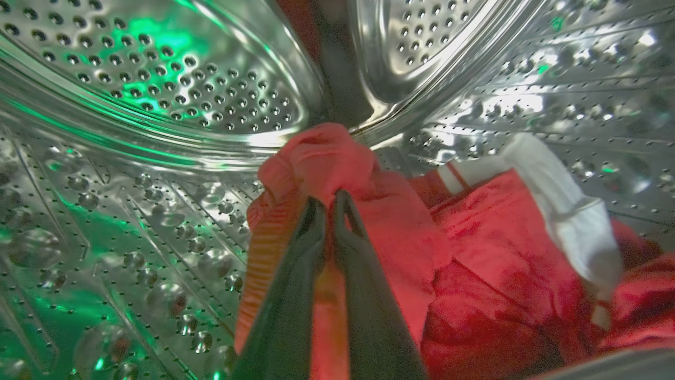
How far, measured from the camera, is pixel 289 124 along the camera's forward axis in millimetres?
333

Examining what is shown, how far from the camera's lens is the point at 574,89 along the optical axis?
9.53 inches

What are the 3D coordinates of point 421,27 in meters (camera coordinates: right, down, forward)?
(0.091, -0.167, 0.275)

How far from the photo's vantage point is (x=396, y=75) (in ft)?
1.007

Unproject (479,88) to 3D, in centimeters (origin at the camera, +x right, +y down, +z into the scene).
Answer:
(16.9, -11.1, 30.4)

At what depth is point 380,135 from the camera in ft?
1.138

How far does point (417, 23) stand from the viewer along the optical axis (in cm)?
27.2

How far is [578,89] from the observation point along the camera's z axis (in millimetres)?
239

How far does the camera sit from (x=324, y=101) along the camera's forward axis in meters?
0.325

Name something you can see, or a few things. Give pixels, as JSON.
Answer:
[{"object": "clothes", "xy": [475, 253]}]

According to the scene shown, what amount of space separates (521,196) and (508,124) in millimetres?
128

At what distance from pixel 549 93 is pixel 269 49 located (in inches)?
11.45

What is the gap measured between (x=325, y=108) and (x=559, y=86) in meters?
0.251

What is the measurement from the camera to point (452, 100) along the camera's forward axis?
322 mm

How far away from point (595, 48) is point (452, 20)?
0.445 feet
